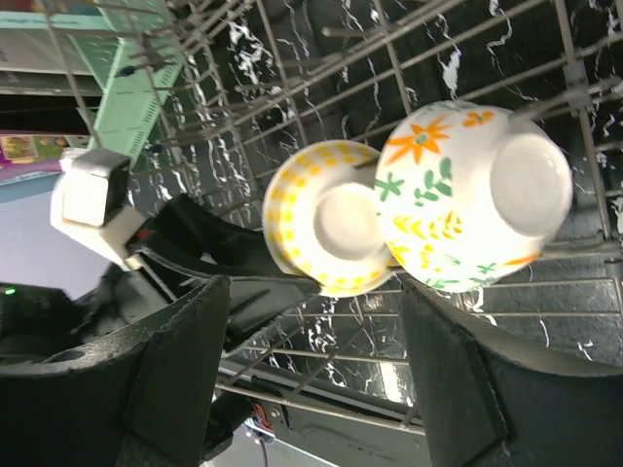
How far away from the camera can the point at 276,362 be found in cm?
60.0

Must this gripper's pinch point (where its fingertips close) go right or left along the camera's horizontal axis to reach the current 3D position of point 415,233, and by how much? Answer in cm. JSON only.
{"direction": "right", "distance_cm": 5.6}

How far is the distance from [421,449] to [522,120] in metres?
0.425

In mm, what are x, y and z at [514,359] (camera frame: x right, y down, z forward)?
(38, 23, 72)

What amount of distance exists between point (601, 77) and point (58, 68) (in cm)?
55.4

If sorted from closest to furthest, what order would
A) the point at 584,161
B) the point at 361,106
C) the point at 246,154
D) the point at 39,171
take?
1. the point at 584,161
2. the point at 361,106
3. the point at 246,154
4. the point at 39,171

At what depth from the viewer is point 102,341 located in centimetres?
8.7

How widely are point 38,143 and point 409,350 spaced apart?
0.646 metres

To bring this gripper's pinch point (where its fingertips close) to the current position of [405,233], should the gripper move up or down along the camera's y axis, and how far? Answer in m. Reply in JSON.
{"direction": "up", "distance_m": 0.021}

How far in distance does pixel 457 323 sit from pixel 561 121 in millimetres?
246

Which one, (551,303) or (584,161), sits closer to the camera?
(584,161)

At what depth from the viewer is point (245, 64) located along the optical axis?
1.404 feet

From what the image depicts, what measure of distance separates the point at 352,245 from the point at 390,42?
17.0cm

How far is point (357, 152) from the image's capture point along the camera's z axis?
0.879 ft

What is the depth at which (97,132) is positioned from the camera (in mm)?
514

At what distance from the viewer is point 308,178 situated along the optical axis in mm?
256

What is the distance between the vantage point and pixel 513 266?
20.9 centimetres

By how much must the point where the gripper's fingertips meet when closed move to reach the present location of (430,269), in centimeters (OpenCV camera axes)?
(6.8, -0.1, 7.0)

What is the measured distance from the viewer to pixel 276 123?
1.410ft

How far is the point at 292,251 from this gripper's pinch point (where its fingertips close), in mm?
114

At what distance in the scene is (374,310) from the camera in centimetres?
44.1

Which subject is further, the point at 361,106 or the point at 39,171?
the point at 39,171

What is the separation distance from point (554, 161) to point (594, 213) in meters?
0.118

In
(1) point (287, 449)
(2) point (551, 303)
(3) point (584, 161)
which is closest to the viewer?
(3) point (584, 161)

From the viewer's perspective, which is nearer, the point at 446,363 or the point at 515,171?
the point at 446,363

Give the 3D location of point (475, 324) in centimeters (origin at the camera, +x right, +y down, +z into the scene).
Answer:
(4.1, 2.2, 9.6)

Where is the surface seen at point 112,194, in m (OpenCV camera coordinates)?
(-0.129, -0.028, 0.241)
